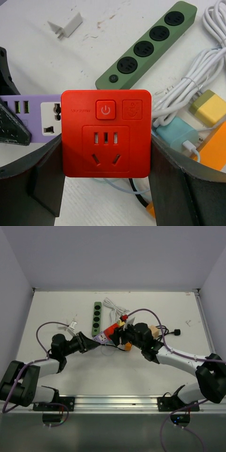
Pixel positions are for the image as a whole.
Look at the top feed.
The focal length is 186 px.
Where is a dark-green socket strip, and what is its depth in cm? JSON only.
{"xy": [152, 44], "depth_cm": 33.2}
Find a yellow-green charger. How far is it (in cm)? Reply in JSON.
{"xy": [209, 108], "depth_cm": 27.5}
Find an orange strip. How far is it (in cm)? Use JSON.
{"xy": [222, 143], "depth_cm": 23.0}
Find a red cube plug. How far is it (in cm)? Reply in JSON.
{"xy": [106, 134], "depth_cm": 11.9}
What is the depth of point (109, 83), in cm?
31.9
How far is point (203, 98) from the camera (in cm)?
28.2
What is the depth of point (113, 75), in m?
0.322
